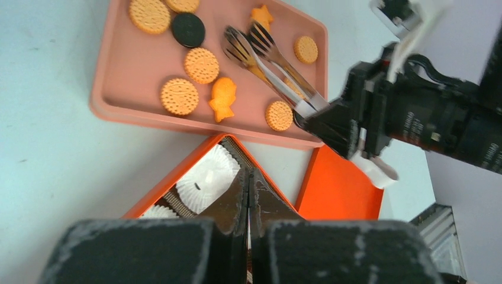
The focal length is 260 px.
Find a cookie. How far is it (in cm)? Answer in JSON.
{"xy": [178, 93], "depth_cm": 32.4}
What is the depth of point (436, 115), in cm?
20.2
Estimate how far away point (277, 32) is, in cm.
42.4
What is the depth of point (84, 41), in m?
0.301
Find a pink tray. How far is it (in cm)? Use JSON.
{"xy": [140, 59], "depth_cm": 31.7}
